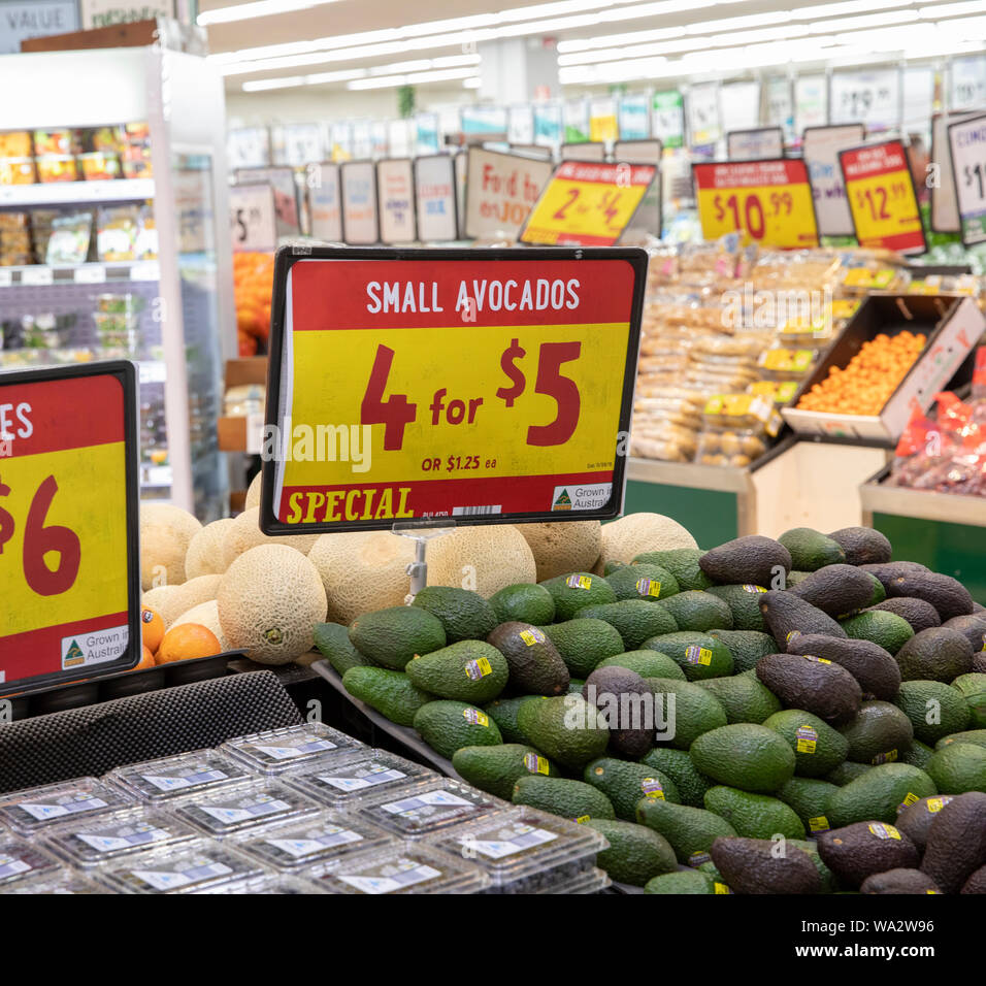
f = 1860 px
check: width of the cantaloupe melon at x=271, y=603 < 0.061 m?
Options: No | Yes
No
